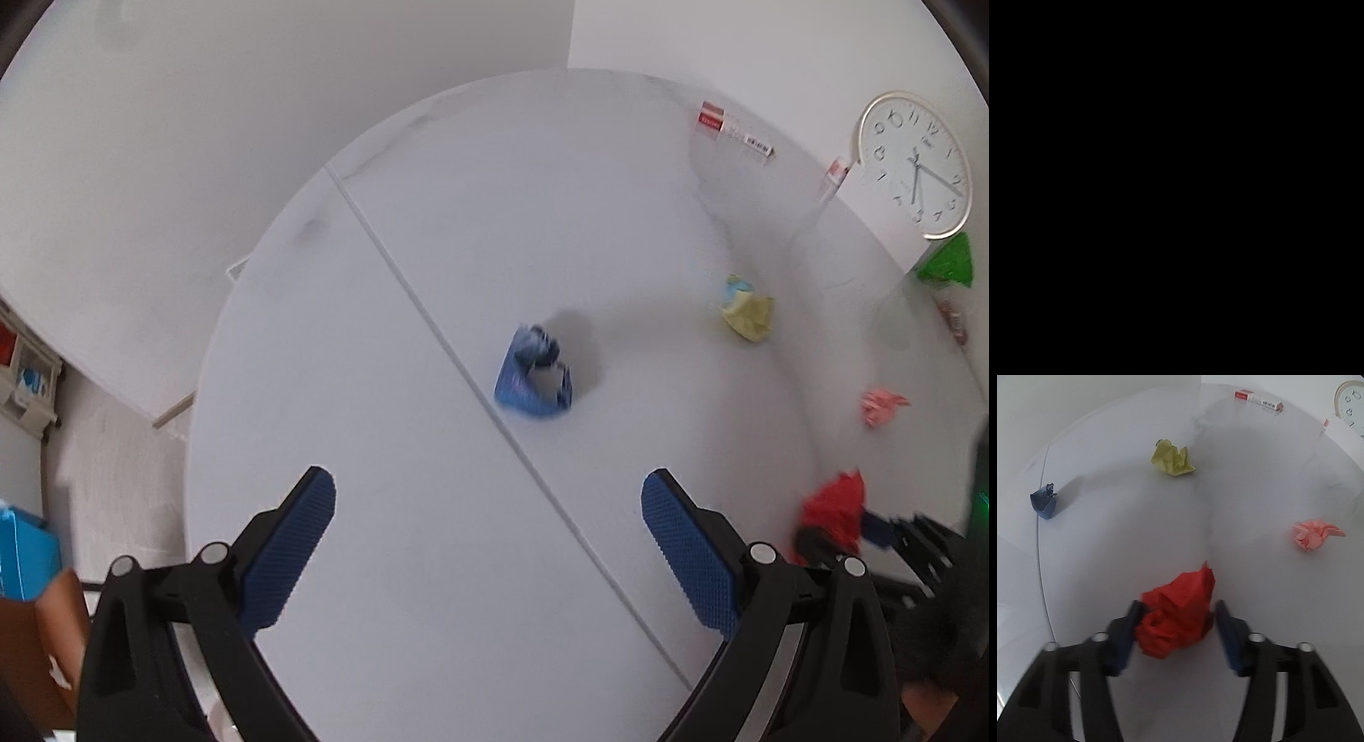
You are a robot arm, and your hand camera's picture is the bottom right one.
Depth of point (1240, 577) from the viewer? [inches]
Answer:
Approximately 5.5 in.
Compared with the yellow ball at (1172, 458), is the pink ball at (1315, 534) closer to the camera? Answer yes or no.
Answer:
yes
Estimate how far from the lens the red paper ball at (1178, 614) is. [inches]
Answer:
Its depth is about 3.6 in.
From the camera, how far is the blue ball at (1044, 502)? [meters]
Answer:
Roughly 0.162 m.
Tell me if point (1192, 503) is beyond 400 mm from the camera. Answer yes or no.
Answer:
no
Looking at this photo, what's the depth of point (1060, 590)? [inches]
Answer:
Looks like 5.6 in.
